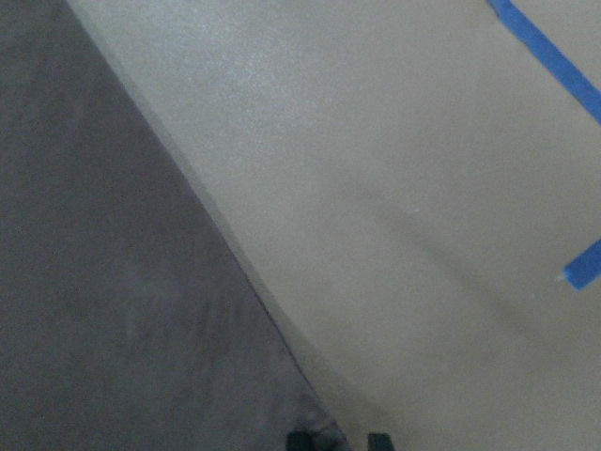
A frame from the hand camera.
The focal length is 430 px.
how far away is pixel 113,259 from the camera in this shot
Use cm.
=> 17.7 cm.
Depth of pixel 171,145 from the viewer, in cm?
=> 18.8 cm.
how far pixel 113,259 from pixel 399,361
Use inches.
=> 4.8 in.
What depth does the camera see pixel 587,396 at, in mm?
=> 159 mm.
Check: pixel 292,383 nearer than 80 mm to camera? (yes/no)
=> No.
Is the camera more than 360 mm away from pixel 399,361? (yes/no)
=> No.
